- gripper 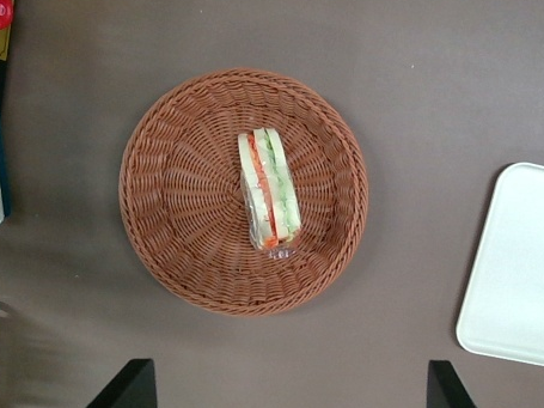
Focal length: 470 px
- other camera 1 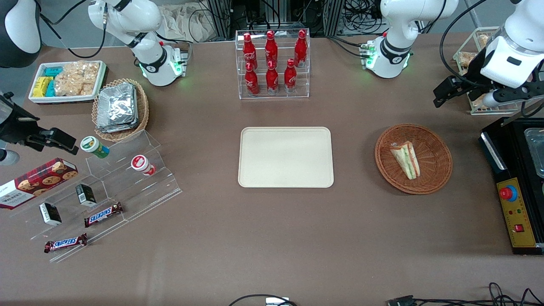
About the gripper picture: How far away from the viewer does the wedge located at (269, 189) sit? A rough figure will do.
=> Roughly 517 millimetres from the viewpoint.
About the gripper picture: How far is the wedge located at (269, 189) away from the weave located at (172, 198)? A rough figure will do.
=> It's about 152 millimetres.
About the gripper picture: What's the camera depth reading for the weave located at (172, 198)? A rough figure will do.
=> Depth: 590 millimetres.
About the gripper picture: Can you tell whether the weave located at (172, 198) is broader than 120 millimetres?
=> Yes
